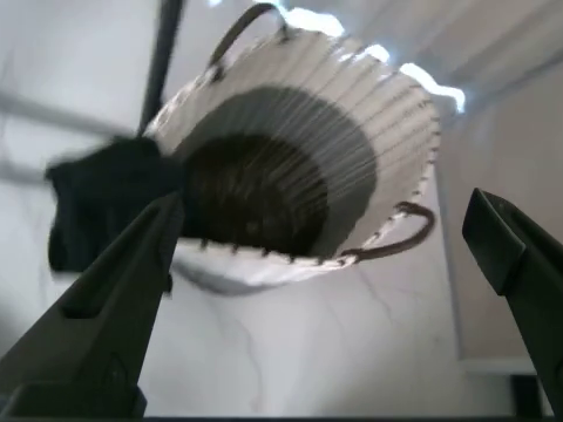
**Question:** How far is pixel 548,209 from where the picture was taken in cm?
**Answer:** 95.7 cm.

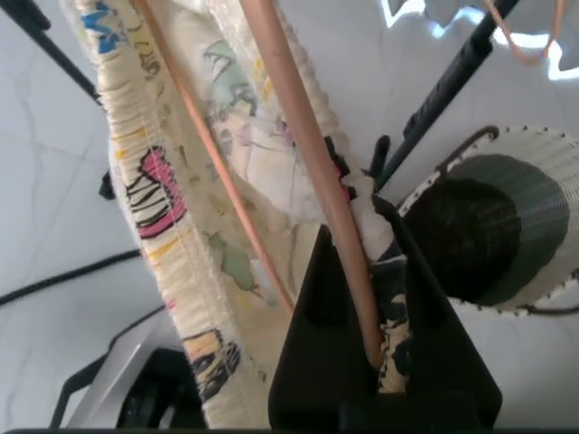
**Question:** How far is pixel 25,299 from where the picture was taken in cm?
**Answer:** 108.0 cm.

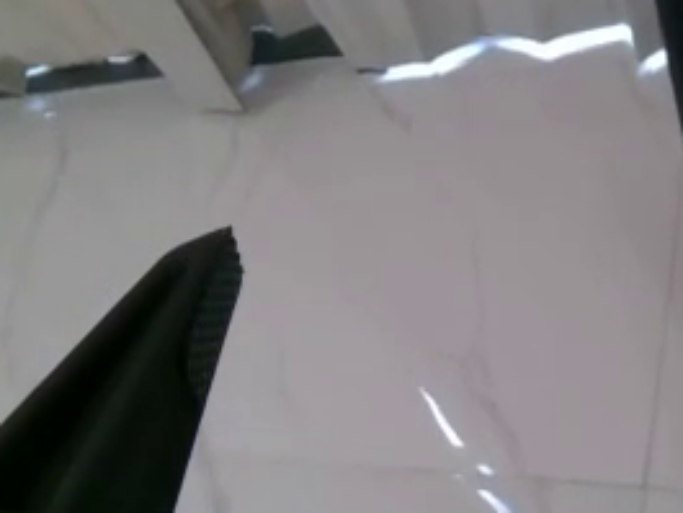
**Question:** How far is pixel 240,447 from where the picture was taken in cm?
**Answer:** 118.5 cm.

